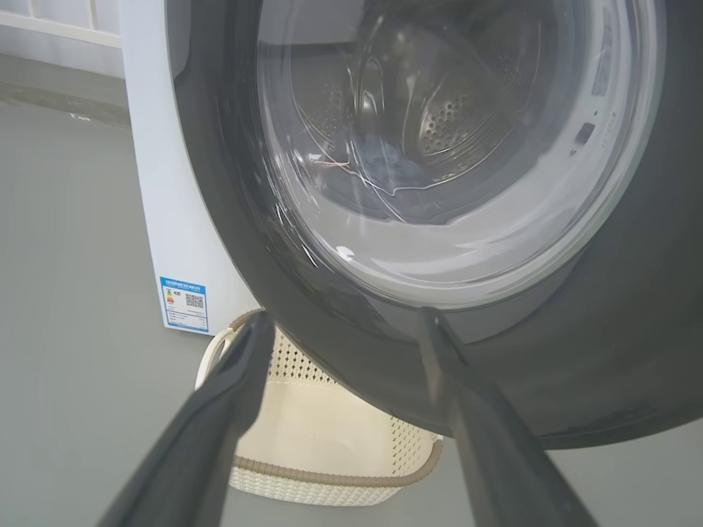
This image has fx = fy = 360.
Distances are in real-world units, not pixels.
The direct distance between pixel (219,290) and pixel (153,61) works out to 29.7 cm.
From pixel (353,468) to pixel (156,374) it is 32.0 cm.
The camera is separated from pixel (353,468) by 50.5 cm.
